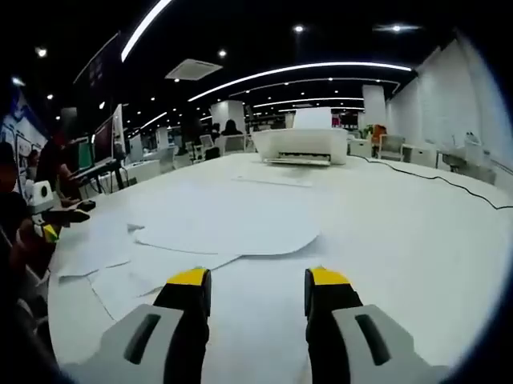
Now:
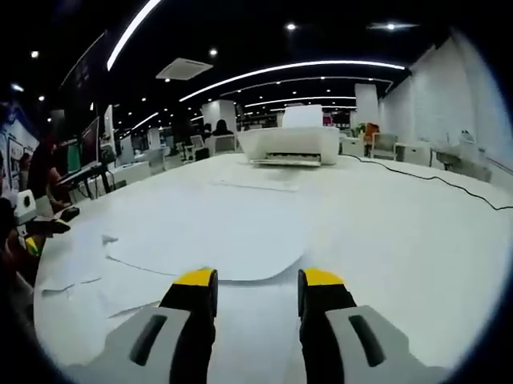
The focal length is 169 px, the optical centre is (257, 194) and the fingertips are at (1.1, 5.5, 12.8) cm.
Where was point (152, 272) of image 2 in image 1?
[186, 252]
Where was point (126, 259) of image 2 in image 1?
[155, 243]
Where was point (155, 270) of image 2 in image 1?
[188, 250]
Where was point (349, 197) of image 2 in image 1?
[357, 192]
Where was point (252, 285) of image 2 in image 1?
[265, 261]
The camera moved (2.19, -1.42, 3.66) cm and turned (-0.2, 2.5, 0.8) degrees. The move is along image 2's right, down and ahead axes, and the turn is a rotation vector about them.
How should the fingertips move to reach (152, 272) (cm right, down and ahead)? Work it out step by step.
Same point in image 1: (186, 252)
Lens distortion: too large to triangulate
Depth by eye ≈ 15.5 cm
Right of the camera ≈ -12.2 cm
Down from the camera ≈ 9.2 cm
From the fingertips = (right, down, depth) − fingertips = (-12.2, 9.2, 15.5) − (1.1, 5.5, 12.8) = (-13.3, 3.7, 2.7) cm
If I closed now, would that point be between the fingertips? no
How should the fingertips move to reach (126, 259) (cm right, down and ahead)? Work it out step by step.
Same point in image 1: (155, 243)
Lens distortion: too large to triangulate
Depth by eye ≈ 17.0 cm
Right of the camera ≈ -18.3 cm
Down from the camera ≈ 9.1 cm
From the fingertips = (right, down, depth) − fingertips = (-18.3, 9.1, 17.0) − (1.1, 5.5, 12.8) = (-19.4, 3.6, 4.2) cm
If I closed now, would that point be between the fingertips? no
